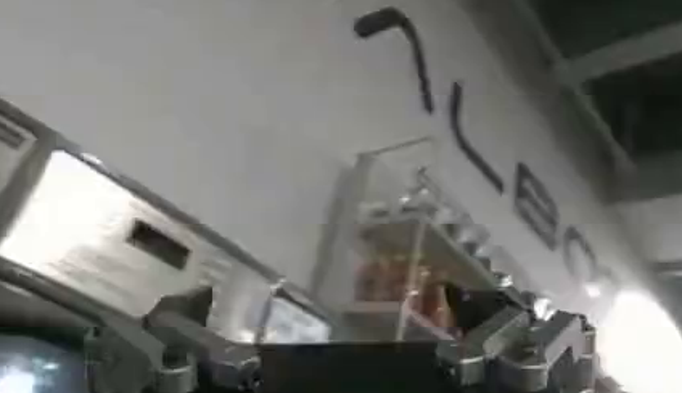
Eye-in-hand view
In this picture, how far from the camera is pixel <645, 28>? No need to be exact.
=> 3.4m
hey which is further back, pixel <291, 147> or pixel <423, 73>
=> pixel <423, 73>
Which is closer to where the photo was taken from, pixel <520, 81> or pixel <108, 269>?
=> pixel <108, 269>
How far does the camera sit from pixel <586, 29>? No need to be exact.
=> 3.7m
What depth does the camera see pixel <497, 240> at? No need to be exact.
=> 3.1m
